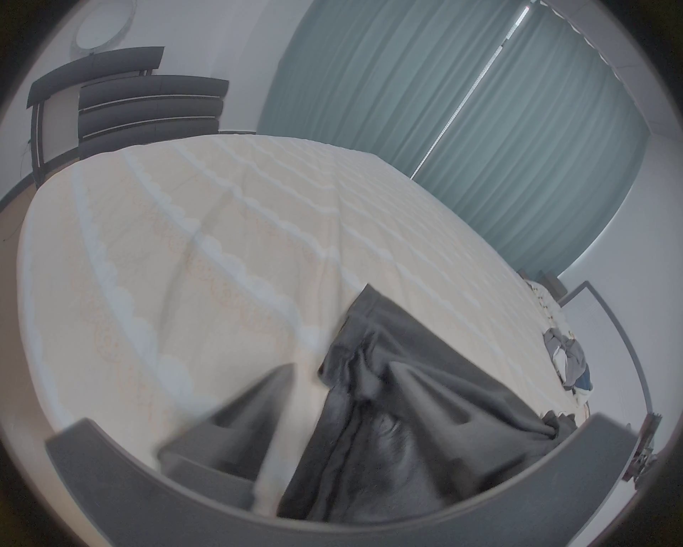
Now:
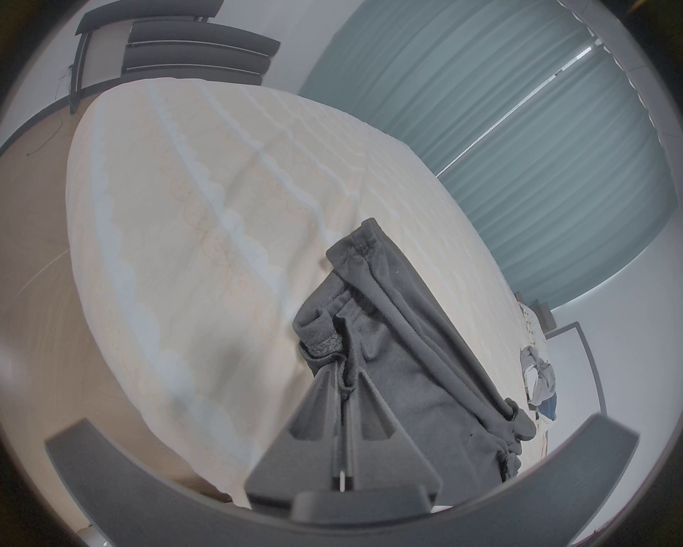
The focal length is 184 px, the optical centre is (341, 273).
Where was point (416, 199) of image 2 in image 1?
[402, 219]
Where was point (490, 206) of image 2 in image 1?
[472, 193]
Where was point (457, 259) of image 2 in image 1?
[462, 272]
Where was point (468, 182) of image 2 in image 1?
[445, 175]
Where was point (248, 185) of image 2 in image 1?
[186, 302]
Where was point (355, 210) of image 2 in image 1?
[337, 275]
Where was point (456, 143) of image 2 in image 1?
[423, 139]
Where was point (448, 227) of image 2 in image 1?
[442, 236]
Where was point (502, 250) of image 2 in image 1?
[496, 233]
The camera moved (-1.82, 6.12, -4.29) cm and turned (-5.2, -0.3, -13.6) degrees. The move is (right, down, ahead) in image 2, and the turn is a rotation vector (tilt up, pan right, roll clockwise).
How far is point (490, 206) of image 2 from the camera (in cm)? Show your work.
Match in image 1: (472, 193)
Lens distortion: too large to triangulate
Estimated depth ~ 118.2 cm
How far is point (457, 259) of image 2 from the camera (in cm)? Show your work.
Match in image 1: (462, 272)
Lens distortion: too large to triangulate
Estimated depth ~ 39.2 cm
